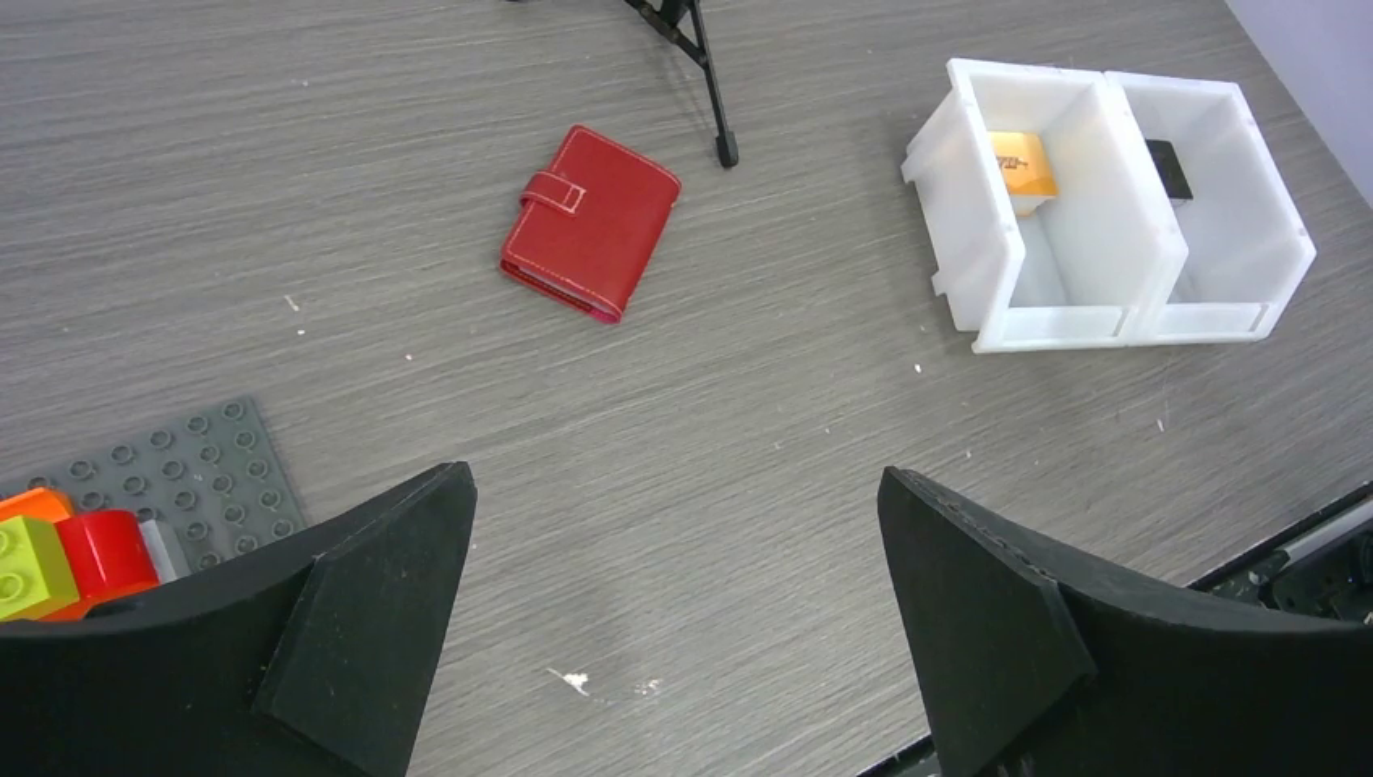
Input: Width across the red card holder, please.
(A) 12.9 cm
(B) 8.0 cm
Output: (B) 8.0 cm
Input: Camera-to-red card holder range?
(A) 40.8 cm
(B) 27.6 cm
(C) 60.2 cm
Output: (A) 40.8 cm
